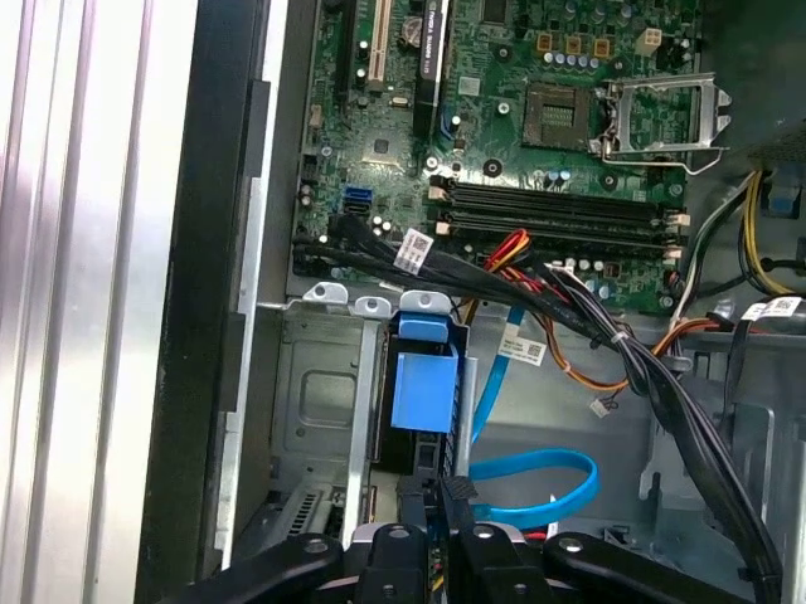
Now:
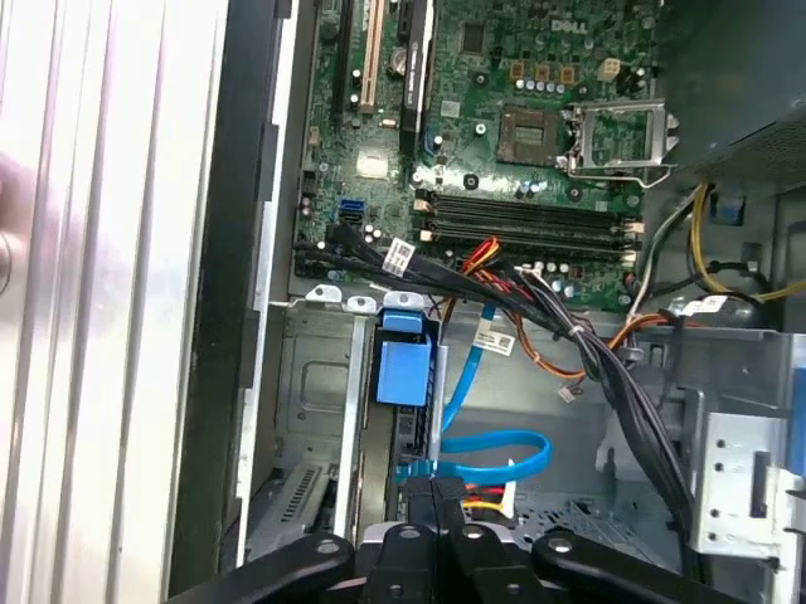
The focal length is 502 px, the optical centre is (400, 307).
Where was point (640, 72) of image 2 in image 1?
[685, 43]
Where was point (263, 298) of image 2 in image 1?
[250, 299]
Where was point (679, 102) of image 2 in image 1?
[730, 77]
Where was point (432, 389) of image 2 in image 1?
[458, 411]
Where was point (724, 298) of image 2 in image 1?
[798, 301]
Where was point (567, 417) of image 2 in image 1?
[600, 434]
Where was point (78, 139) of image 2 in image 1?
[52, 120]
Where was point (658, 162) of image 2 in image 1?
[706, 145]
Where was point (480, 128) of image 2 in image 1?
[503, 108]
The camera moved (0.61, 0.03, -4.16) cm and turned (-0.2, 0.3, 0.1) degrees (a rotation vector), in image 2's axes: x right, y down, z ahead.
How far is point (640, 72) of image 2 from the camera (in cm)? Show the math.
Same point in image 1: (685, 43)
Lens distortion: small
Without the rotation = (685, 43) rotated by (0.2, -0.3, -0.1) degrees = (682, 41)
Parallax in x = 682 - 640 = 42 px
Pixels from centre = 682 - 400 = 282 px
Depth = (focal length · move right - pixels from centre · move ahead) / parallax = (502 · 0.61 - 282 · (-4.16)) / 42 = (306.22 - (-1173.12)) / 42 = 1479.34 / 42 = 35.2 cm
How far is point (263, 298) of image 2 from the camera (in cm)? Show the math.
Same point in image 1: (250, 299)
Lens distortion: small
Without the rotation = (250, 299) rotated by (0.2, -0.3, -0.1) degrees = (247, 297)
Parallax in x = 247 - 263 = -16 px
Pixels from centre = 247 - 400 = -153 px
Depth = (focal length · move right - pixels from centre · move ahead) / parallax = (502 · 0.61 - (-153) · (-4.16)) / (-16) = (306.22 - 636.48) / (-16) = -330.26 / (-16) = 20.6 cm
